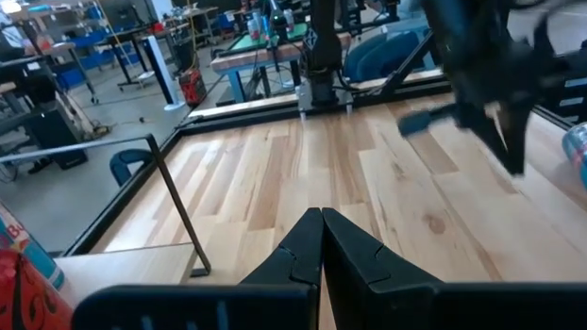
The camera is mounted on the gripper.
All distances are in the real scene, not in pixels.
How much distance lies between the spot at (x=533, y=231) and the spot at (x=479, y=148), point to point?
Around 0.182 m.
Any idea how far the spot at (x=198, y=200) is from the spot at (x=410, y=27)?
Around 1.523 m.
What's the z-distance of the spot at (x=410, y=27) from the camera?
Around 1.579 m.
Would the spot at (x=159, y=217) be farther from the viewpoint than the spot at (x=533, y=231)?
Yes.
